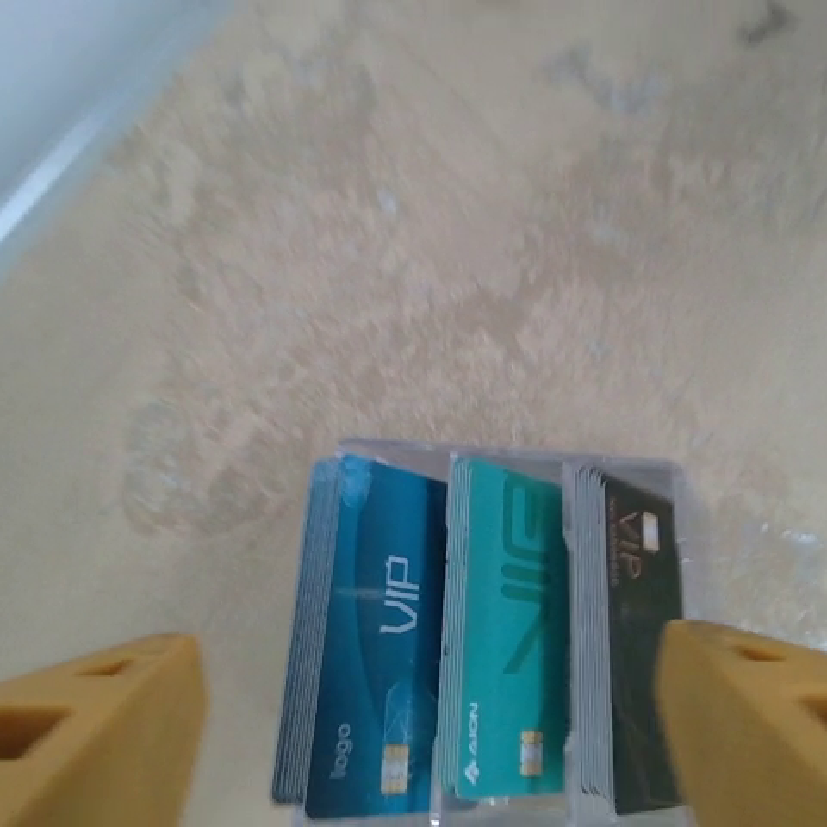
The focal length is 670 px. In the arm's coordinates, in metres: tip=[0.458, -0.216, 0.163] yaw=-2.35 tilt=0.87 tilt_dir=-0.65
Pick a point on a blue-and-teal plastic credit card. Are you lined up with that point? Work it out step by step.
Blue-and-teal plastic credit card: pixel (514, 727)
Spot straight below the gripper: (478, 675)
Offset right in the image ≈ 0.008 m
Offset up in the image ≈ -0.013 m
Image right, in the arm's axes = (cos(yaw), sin(yaw)) = (cos(-2.35), sin(-2.35)) = (-0.703, -0.711)
Image up, in the arm's axes = (-sin(yaw), cos(yaw)) = (0.711, -0.703)
Move = offset right × image right + offset up × image up = 0.008 × (-0.703, -0.711) + (-0.013) × (0.711, -0.703) = (-0.015, 0.003) m
Goal = tip + move = (0.458, -0.216) + (-0.015, 0.003) = (0.443, -0.213) m
Length of the move = √((-0.015)² + 0.003²) = 0.015 m
Lined up (within 0.02 m)? 0.015 < 0.02, so yes
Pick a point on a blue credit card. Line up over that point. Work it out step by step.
Blue credit card: pixel (379, 672)
Spot straight below the gripper: (478, 675)
Offset right in the image ≈ -0.025 m
Offset up in the image ≈ 0.000 m
Image right, in the arm's axes = (cos(yaw), sin(yaw)) = (cos(-2.35), sin(-2.35)) = (-0.703, -0.711)
Image up, in the arm's axes = (-sin(yaw), cos(yaw)) = (0.711, -0.703)
Move = offset right × image right + offset up × image up = -0.025 × (-0.703, -0.711) + 0.000 × (0.711, -0.703) = (0.018, 0.018) m
Goal = tip + move = (0.458, -0.216) + (0.018, 0.018) = (0.476, -0.198) m
Length of the move = √(0.018² + 0.018²) = 0.025 m
Lined up to begin with (within 0.02 m)? 0.025 ≥ 0.02, so no
